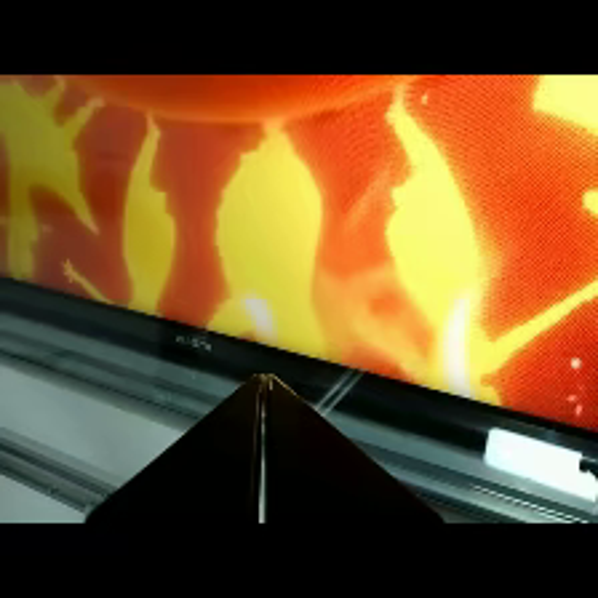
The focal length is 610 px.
What's the range from the camera to pixel column 22, row 417 in meters? -> 0.522 m
In this picture, how far from the camera is pixel column 41, row 396 in meters? -> 0.500 m
Range to pixel column 102, row 487 in meters? -> 0.493 m
Camera distance of pixel column 33, row 463 in meters? -> 0.535 m
